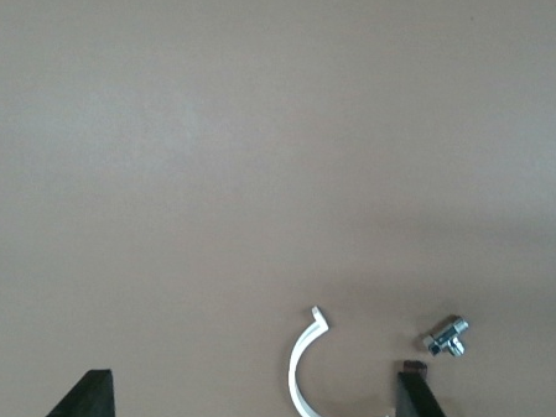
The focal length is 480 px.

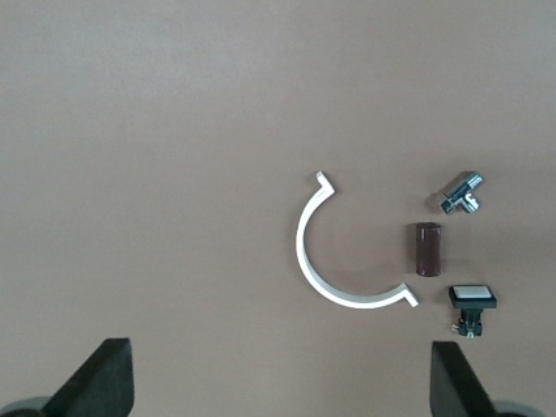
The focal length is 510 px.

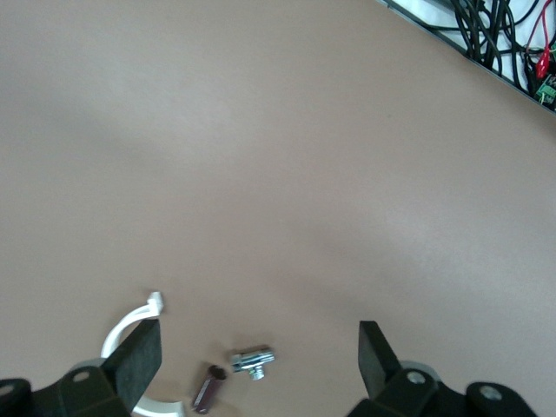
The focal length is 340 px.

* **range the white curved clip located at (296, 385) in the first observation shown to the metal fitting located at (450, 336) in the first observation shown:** 20.4 cm.
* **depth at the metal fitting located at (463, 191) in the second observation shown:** 58.2 cm.
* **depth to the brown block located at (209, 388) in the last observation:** 47.0 cm.
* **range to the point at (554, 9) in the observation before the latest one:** 54.4 cm.
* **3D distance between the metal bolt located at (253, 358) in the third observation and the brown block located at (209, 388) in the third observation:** 7.3 cm.
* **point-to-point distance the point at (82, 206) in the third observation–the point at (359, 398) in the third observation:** 49.0 cm.
